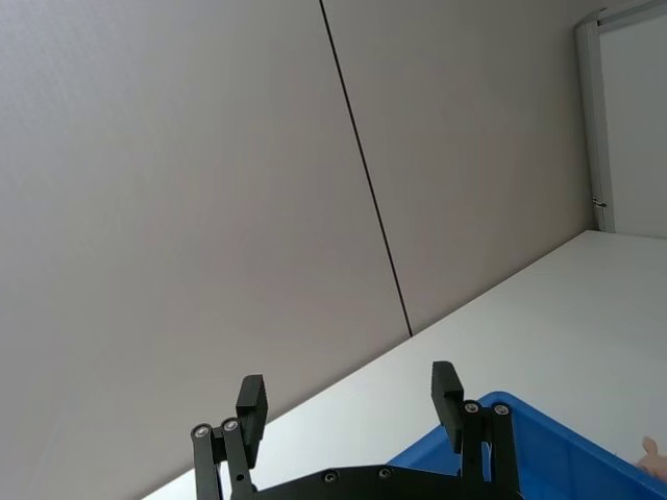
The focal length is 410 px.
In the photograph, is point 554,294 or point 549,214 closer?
point 554,294

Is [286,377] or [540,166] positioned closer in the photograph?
[286,377]

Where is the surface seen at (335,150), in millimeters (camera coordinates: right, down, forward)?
(0, -117, 515)

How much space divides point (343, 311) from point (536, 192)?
0.404m

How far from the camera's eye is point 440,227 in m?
0.610

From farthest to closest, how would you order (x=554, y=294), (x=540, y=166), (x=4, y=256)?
(x=540, y=166) > (x=554, y=294) > (x=4, y=256)

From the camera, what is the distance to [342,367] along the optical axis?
56.1cm

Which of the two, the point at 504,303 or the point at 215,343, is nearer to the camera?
the point at 215,343

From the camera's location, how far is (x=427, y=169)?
585 mm

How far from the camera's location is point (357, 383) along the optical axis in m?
0.533

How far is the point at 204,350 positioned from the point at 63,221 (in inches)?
7.83

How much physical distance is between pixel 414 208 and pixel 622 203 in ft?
1.320

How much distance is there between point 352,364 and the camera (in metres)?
0.569

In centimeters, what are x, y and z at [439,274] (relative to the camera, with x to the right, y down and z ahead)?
(15.8, 4.6, 62.4)

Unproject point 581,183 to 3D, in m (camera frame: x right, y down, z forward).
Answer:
(0.452, -0.111, 0.750)

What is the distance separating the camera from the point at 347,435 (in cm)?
45.6

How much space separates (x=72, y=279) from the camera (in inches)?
15.71

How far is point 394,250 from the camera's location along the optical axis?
577 millimetres

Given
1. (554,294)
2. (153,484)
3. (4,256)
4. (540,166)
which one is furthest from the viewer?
(540,166)

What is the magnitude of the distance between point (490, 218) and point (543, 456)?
0.399 meters

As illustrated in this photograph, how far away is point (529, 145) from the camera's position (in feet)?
2.204

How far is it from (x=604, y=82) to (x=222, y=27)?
1.947 feet

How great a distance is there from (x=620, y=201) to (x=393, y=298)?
0.453 m
